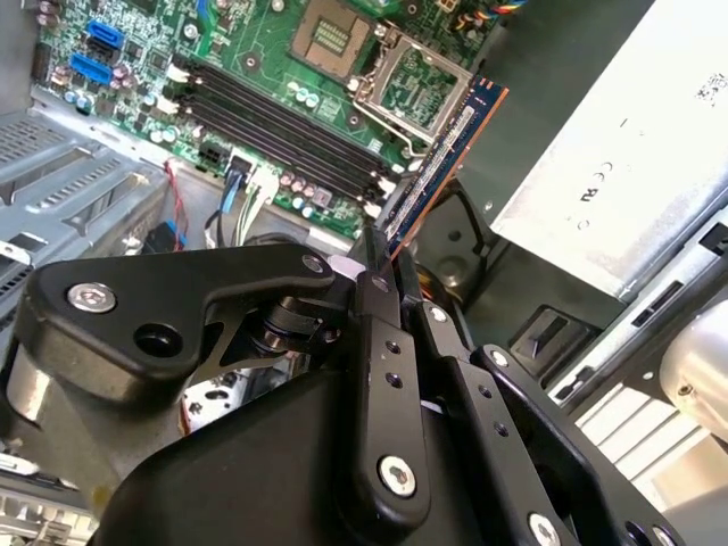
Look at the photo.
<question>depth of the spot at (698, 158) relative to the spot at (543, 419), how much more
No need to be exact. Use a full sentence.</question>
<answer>The depth gap between the spot at (543, 419) and the farther spot at (698, 158) is 3 inches.</answer>
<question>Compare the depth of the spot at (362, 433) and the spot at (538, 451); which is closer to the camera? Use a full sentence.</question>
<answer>Of the spot at (362, 433) and the spot at (538, 451), nearest the camera position is the spot at (362, 433).</answer>
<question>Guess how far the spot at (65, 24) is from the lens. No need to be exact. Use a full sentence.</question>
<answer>The distance between the lens and the spot at (65, 24) is 11 inches.</answer>
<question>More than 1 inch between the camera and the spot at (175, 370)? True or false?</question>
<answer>true</answer>
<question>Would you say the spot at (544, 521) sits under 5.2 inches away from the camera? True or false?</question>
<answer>true</answer>
